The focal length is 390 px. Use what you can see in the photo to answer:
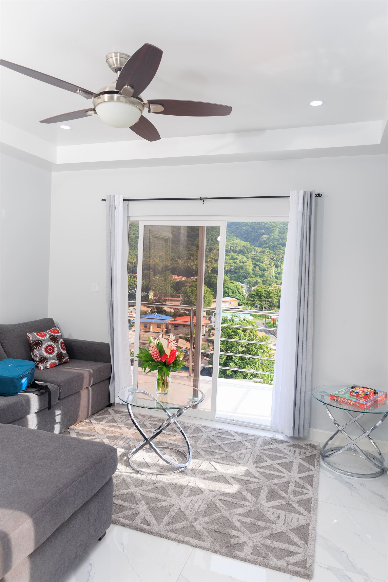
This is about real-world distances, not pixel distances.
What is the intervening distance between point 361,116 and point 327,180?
653mm

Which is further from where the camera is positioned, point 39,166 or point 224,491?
point 39,166

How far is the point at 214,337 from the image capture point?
13.6 ft

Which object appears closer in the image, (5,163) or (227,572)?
(227,572)

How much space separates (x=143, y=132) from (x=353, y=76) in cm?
144

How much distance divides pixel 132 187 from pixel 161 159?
23.1 inches

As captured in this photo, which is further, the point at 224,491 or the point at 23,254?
the point at 23,254

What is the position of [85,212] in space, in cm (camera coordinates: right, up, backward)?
(-129, 94, -461)

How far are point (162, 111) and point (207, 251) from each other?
197 centimetres

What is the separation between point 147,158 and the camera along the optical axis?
397 cm

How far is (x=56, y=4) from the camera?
199cm

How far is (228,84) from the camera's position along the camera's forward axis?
2717 mm

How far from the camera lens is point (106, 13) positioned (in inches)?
80.3

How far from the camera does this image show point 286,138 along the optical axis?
349 centimetres

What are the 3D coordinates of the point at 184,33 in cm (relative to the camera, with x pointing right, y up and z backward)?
(-5, 144, -216)

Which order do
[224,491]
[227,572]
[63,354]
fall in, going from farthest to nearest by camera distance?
[63,354] > [224,491] > [227,572]

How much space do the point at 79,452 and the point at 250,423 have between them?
90.2 inches

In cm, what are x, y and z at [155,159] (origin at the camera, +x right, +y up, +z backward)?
(-39, 136, -398)

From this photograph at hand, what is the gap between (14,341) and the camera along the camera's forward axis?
12.7ft

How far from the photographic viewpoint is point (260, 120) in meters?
3.33

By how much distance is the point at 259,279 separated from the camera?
4172 mm

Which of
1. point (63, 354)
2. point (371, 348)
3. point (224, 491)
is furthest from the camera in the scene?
point (63, 354)

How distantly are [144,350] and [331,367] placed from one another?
5.95 feet
